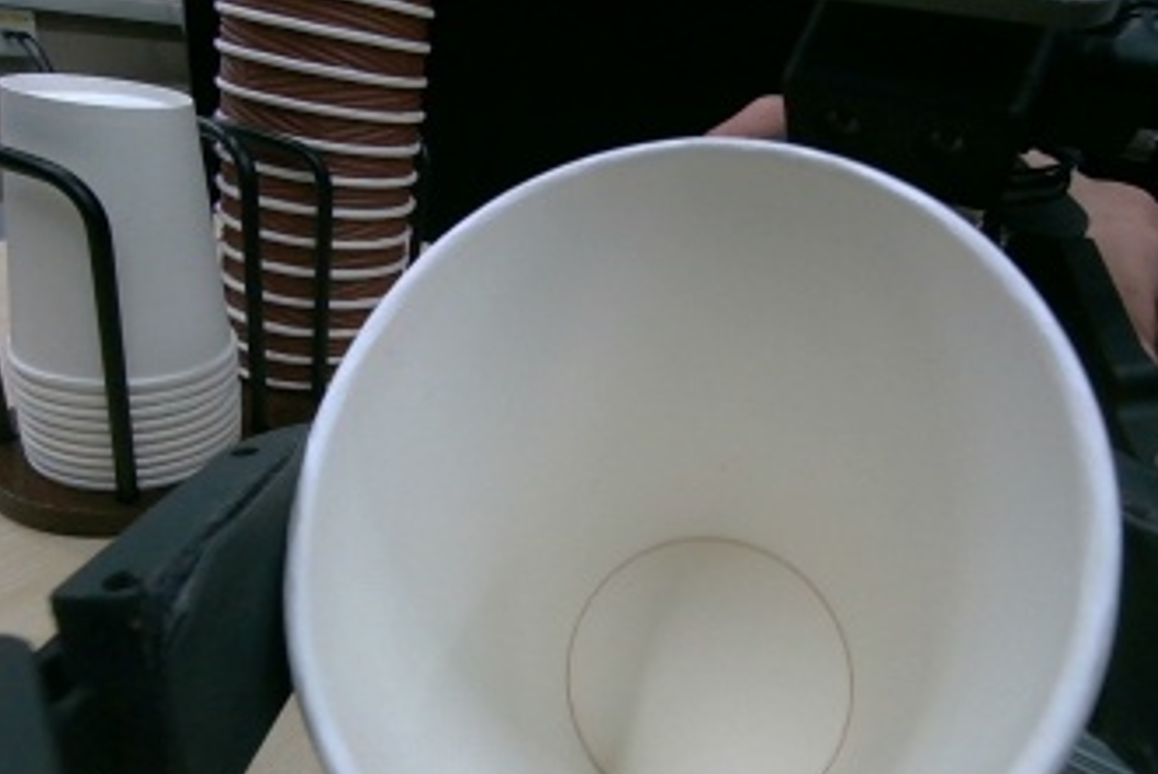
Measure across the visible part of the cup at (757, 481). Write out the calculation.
Actual size ≈ 7.3 cm
Endpoints: (302, 481), (1114, 481)
Size in pixels = 1114 - 302 = 812 px
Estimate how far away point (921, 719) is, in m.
0.082
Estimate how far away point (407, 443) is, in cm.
8.9
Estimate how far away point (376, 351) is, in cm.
8.3
